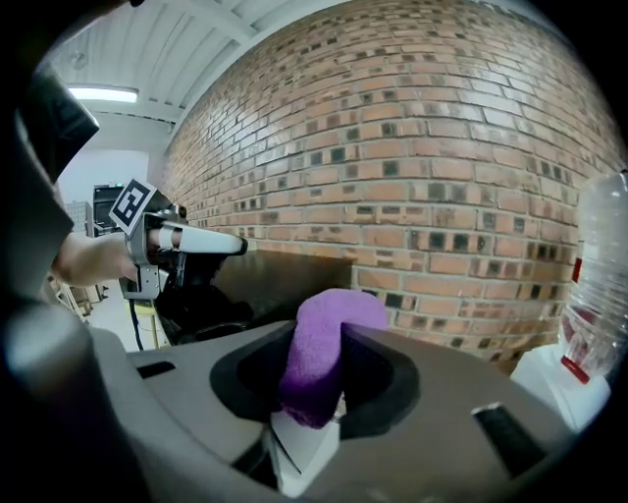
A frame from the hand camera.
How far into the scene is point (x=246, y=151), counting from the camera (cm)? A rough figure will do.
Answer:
58 centimetres
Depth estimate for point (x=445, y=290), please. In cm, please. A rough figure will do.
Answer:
31 centimetres
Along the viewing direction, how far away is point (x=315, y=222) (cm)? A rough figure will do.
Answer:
47 centimetres
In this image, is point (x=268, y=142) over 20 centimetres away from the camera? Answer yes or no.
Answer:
yes
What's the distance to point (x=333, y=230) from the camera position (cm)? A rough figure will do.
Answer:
44 centimetres
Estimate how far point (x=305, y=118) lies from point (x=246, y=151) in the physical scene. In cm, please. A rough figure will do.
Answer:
32 centimetres
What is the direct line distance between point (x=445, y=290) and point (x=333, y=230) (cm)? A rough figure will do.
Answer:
37 centimetres
